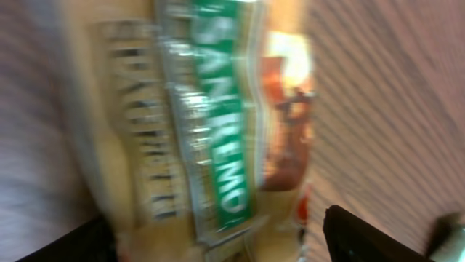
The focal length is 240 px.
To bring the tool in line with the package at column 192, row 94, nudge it left.
